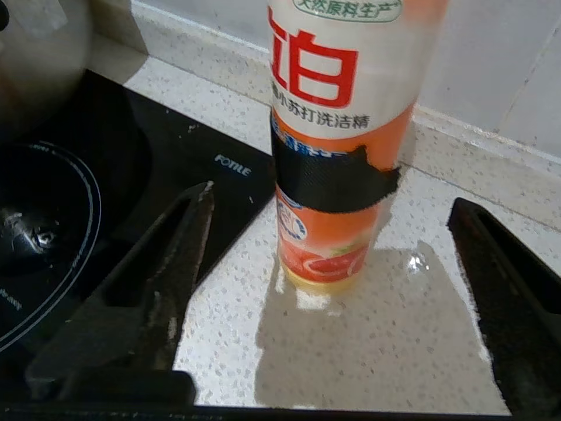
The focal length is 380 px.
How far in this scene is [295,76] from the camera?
12.1cm

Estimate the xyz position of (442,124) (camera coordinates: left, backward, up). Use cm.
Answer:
(-11.7, -27.0, 6.2)

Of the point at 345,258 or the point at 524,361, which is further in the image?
the point at 345,258

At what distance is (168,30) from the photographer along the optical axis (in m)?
0.353

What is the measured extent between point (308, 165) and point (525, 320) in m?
0.088

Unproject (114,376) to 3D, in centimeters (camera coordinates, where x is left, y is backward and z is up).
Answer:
(2.7, -6.2, -2.7)

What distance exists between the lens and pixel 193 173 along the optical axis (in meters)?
0.279

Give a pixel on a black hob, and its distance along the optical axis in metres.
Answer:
(37, 222), 0.256 metres

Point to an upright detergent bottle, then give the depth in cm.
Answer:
(338,145), 13.4 cm

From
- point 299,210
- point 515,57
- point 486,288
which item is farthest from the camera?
point 515,57

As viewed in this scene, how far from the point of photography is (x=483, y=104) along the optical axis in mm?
258

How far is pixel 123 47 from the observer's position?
0.393 m

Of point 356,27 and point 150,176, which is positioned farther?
point 150,176

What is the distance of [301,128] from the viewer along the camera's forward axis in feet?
0.439

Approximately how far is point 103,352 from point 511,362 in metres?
0.084

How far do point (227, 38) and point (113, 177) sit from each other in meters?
0.149

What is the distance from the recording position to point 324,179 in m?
0.147

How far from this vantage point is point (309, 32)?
109mm

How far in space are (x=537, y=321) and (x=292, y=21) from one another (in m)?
0.097
